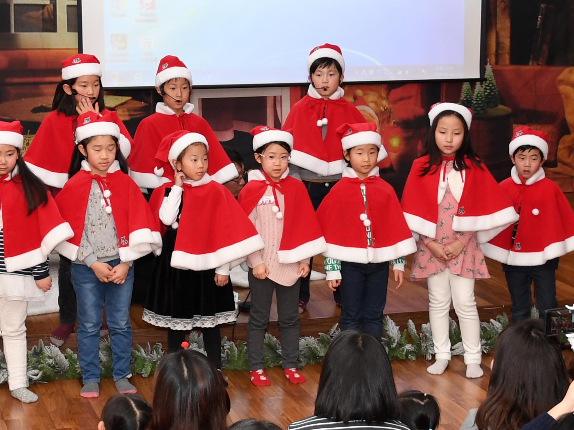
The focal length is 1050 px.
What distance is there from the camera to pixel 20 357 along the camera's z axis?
14.0 ft

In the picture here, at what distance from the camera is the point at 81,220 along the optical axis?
14.0 feet

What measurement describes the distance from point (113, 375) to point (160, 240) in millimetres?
662

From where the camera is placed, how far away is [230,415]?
13.6 ft

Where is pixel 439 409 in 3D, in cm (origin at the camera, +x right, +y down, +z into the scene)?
(52, 67, 359)

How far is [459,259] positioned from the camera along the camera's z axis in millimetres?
4661

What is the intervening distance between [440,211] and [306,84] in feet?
9.58

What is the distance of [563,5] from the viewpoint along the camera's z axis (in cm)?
855

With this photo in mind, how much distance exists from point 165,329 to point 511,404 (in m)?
2.51

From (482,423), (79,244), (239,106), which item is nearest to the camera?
(482,423)

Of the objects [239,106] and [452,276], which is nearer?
[452,276]

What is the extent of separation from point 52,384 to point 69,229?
754 mm

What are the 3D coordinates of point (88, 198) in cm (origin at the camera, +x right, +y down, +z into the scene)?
(-81, -7, 428)

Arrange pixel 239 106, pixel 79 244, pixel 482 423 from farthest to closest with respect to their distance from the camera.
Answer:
1. pixel 239 106
2. pixel 79 244
3. pixel 482 423

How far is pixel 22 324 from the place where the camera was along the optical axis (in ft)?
14.0

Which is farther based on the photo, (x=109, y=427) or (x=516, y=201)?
(x=516, y=201)

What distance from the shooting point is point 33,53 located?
708cm

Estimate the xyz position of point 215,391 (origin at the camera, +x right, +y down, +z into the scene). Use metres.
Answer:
(-0.16, 0.40, 2.35)

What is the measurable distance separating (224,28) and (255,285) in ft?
10.2

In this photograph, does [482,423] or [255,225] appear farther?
[255,225]

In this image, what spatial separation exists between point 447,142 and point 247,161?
3.05m

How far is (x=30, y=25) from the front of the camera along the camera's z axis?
706 cm

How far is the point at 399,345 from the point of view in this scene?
16.1ft
